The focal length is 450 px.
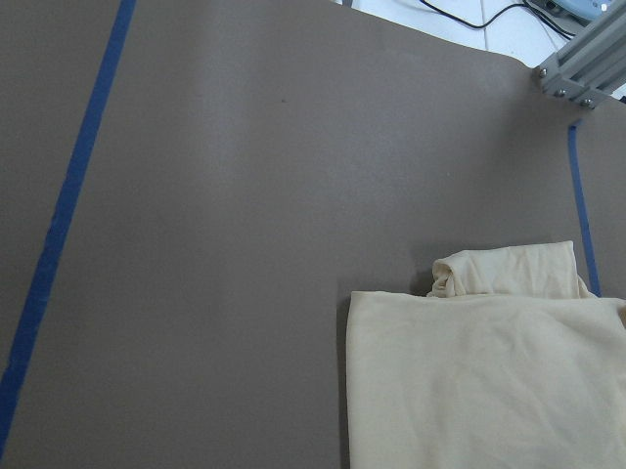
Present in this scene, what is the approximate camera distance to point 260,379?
0.870ft

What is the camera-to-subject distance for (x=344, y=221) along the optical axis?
0.32 m

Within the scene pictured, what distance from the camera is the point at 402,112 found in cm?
37.4

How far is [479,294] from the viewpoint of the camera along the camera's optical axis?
0.32 metres

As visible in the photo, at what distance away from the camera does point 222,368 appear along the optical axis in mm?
260

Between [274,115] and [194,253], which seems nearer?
[194,253]

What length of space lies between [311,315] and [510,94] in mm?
294

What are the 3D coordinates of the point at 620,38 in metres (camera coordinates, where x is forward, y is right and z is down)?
(0.373, 0.254, -0.165)

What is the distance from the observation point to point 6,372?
8.94 inches

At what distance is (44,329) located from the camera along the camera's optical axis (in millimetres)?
239

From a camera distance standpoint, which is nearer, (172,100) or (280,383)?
(280,383)

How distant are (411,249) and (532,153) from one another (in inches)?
6.62

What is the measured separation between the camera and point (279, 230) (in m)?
0.30

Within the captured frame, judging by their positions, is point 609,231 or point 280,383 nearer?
point 280,383

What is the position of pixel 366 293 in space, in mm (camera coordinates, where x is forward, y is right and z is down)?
(298, 35, 37)

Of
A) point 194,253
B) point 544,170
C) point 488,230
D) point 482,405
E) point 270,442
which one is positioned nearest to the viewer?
point 270,442

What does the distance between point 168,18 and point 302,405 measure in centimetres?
28.5

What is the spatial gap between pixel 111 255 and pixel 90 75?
0.12 metres

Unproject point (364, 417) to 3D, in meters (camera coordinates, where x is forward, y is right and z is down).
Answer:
(0.274, 0.031, 0.109)

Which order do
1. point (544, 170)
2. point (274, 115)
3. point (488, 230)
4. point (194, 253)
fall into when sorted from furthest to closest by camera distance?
point (544, 170) → point (488, 230) → point (274, 115) → point (194, 253)

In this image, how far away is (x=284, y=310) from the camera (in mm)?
285

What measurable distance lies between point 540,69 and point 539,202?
0.14 m

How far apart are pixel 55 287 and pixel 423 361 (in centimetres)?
22.7
